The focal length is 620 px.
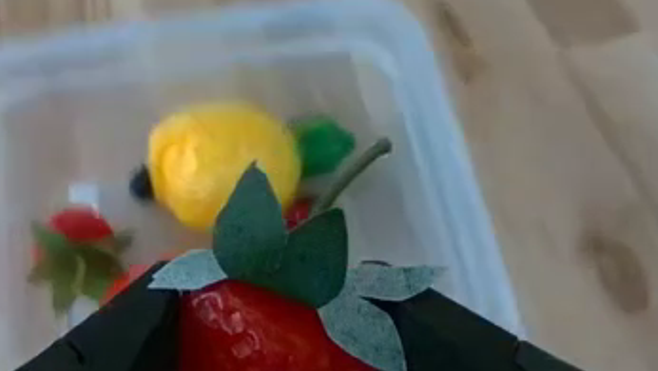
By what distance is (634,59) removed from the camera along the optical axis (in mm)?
305

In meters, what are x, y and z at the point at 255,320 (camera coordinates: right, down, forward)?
(-0.011, 0.020, 0.090)

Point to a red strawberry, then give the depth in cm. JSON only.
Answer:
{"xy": [269, 368], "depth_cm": 8.9}

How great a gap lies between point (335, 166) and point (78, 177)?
113mm

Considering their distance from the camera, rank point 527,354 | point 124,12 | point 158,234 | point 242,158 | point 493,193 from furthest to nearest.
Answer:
point 124,12
point 493,193
point 158,234
point 242,158
point 527,354

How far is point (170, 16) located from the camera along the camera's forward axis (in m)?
0.305

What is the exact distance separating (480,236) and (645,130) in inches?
3.59

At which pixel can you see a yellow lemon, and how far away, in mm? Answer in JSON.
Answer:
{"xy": [223, 156], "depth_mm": 210}

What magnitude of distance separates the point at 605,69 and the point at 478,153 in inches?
2.99

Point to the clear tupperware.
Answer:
(69,143)

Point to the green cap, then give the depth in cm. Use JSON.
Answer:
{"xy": [280, 242], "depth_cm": 9.6}

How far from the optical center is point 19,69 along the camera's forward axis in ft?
0.920

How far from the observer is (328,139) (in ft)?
0.795

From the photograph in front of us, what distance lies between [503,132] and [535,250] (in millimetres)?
54

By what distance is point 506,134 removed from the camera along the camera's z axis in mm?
283

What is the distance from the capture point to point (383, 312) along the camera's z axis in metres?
0.092

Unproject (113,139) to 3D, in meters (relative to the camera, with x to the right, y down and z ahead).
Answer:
(-0.098, -0.021, 0.269)

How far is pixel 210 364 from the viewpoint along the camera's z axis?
9.0cm

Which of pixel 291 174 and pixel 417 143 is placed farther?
pixel 417 143

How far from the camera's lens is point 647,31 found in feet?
1.028
